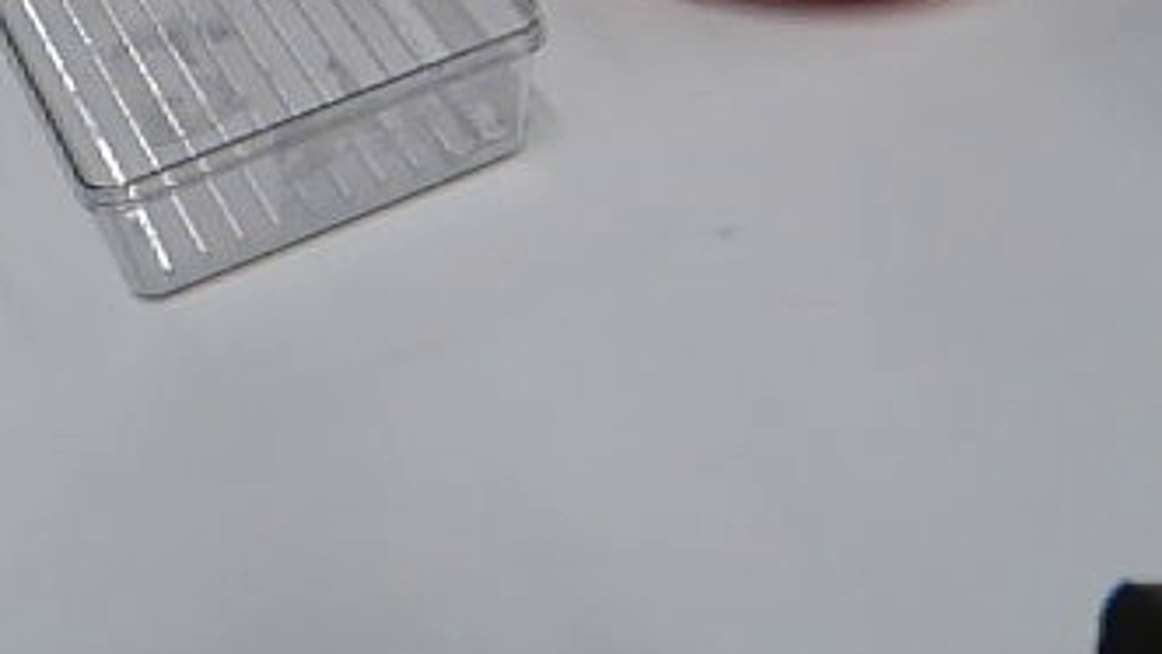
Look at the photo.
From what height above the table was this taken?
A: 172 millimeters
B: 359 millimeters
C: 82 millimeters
B
